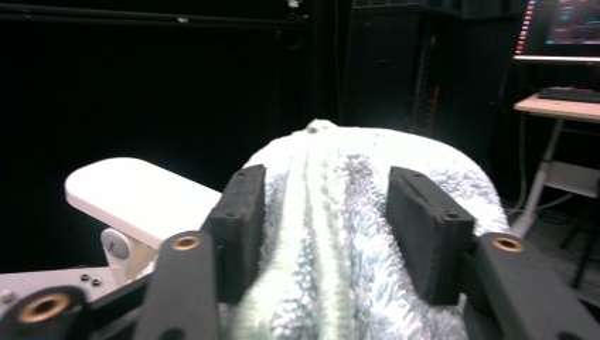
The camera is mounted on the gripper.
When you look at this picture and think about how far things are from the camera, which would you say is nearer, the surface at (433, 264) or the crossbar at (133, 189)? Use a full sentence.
Comparing how far the surface at (433, 264) and the crossbar at (133, 189) are from the camera, the nearer is the surface at (433, 264).

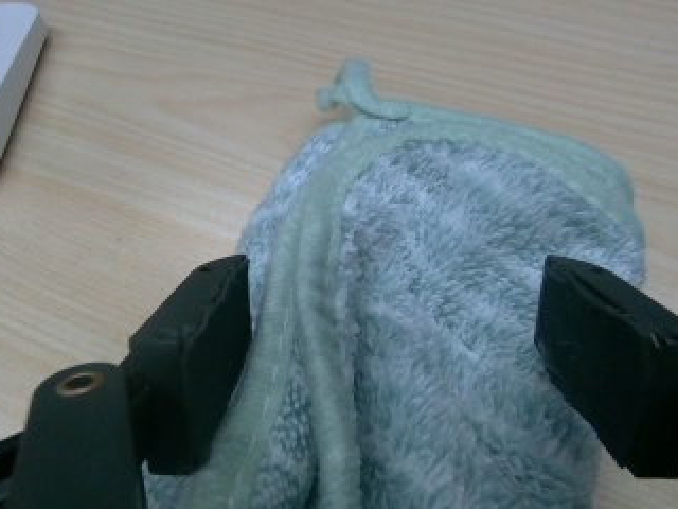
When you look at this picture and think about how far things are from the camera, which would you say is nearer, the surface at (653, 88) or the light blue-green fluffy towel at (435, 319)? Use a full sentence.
Comparing how far the surface at (653, 88) and the light blue-green fluffy towel at (435, 319) are from the camera, the nearer is the light blue-green fluffy towel at (435, 319).

